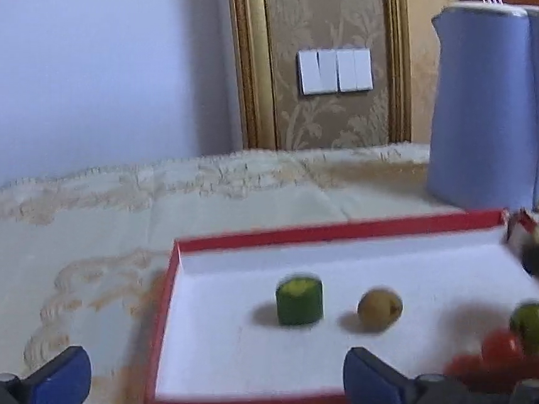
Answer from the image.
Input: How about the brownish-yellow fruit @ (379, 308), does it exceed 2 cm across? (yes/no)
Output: yes
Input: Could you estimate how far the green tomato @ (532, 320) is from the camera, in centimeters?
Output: The depth is 24.9 cm.
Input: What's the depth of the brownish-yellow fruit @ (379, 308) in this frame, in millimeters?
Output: I'd estimate 300 mm.
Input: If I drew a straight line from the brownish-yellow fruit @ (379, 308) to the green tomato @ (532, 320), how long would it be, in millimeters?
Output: Estimated: 107 mm.
